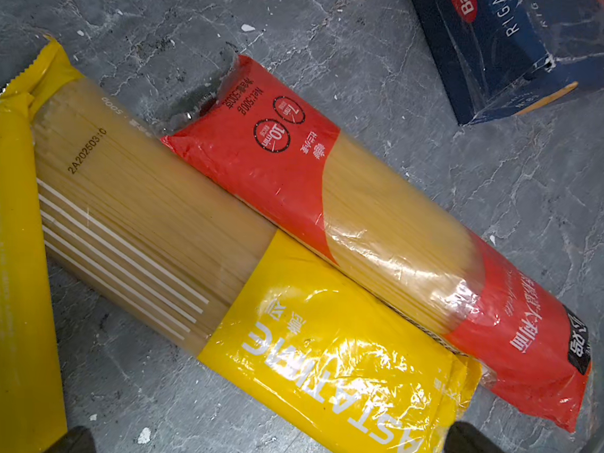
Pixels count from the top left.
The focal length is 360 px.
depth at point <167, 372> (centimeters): 19
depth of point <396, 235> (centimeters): 21
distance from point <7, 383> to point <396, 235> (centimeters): 20
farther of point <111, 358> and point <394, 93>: point <394, 93>
